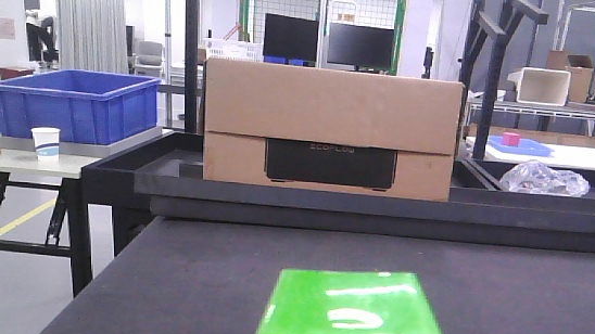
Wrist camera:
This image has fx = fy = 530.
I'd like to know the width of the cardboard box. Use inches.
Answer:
around 8.3 inches
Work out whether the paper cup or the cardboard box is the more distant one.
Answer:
the paper cup
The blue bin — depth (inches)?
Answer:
around 57.1 inches
